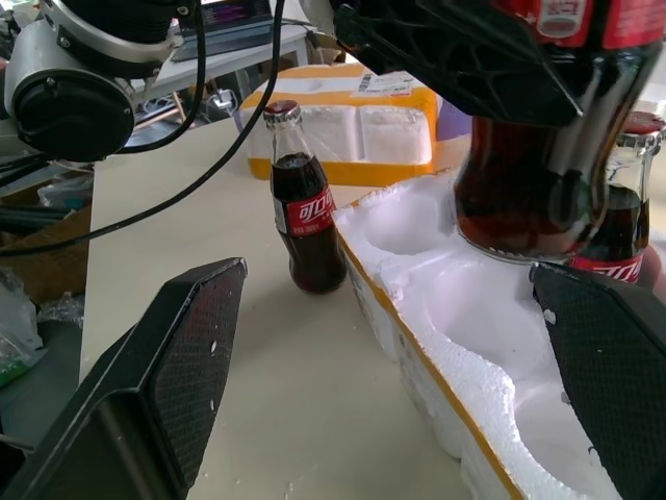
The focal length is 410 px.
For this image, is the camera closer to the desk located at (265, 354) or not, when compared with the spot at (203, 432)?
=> No.
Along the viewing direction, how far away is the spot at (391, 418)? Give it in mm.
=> Estimated at 280 millimetres.
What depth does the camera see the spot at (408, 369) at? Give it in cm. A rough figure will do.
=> Roughly 25 centimetres from the viewpoint.
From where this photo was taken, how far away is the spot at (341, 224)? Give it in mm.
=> Close to 304 millimetres.
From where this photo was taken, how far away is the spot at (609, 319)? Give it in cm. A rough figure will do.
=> Roughly 7 centimetres from the viewpoint.
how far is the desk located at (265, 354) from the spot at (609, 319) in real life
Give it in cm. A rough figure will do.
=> They're about 29 centimetres apart.
